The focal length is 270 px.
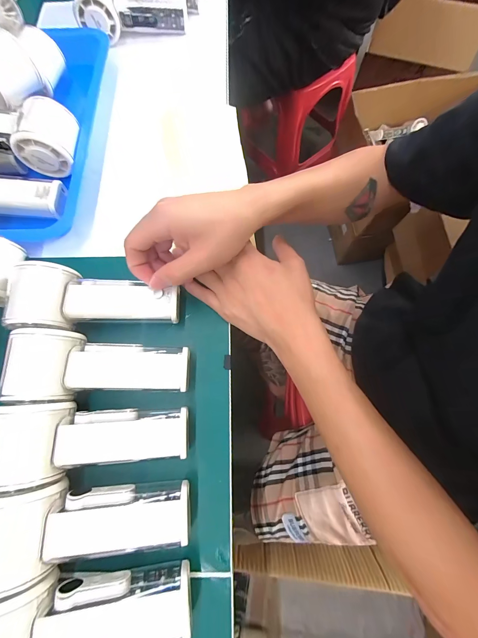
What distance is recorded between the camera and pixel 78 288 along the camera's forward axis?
247 mm

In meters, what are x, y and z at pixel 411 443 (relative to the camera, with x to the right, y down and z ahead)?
(0.215, 0.153, 0.347)

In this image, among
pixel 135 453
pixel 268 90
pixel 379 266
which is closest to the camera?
pixel 135 453

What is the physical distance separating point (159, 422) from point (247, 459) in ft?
2.749

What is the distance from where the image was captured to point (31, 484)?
0.200 m

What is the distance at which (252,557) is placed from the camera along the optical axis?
49.8cm

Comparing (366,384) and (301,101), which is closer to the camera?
(366,384)

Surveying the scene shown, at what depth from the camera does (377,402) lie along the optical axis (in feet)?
1.277

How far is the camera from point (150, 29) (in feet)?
1.233

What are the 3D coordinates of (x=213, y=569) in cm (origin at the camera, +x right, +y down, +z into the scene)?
(-2.0, 20.0, 22.7)

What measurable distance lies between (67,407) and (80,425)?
0.065 feet

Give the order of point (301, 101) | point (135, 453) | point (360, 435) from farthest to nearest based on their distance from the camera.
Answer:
1. point (301, 101)
2. point (135, 453)
3. point (360, 435)

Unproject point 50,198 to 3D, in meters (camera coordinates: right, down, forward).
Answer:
(-0.200, -0.128, 0.277)

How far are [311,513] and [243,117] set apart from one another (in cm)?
131.4

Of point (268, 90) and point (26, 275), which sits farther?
point (268, 90)

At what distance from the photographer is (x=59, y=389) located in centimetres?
22.2

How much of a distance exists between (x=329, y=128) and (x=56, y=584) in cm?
145.0

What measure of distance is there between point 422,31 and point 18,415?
1593mm

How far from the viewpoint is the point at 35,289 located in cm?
23.0

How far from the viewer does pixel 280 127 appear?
993 mm

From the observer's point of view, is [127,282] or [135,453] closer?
[135,453]

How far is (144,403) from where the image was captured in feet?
0.813

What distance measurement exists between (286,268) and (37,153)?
28.8cm
